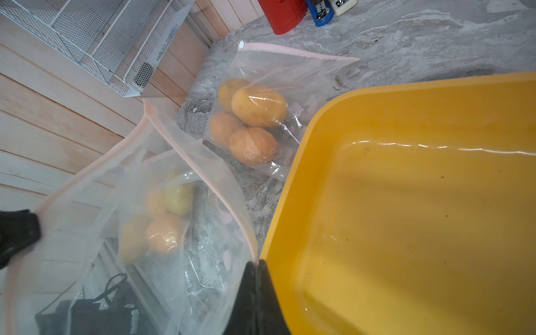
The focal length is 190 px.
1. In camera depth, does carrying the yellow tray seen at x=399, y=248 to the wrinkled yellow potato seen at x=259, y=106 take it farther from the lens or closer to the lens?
farther
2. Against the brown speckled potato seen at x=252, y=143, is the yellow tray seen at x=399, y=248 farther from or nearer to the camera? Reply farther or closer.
closer
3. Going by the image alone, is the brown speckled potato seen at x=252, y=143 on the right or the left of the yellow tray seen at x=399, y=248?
left
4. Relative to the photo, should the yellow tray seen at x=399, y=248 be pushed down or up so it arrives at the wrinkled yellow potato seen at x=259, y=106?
up
